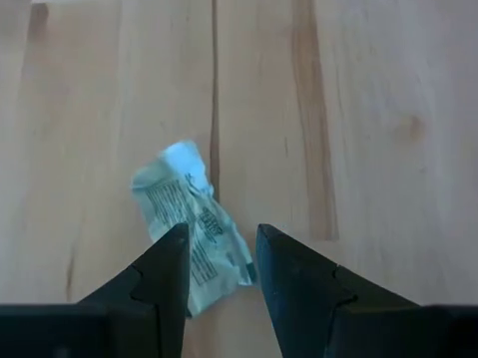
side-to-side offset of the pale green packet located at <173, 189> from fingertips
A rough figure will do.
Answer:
left 2 centimetres
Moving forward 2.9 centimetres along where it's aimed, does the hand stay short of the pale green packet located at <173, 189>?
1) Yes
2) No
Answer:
2) No
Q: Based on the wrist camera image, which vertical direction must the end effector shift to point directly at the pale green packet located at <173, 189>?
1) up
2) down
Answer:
1) up
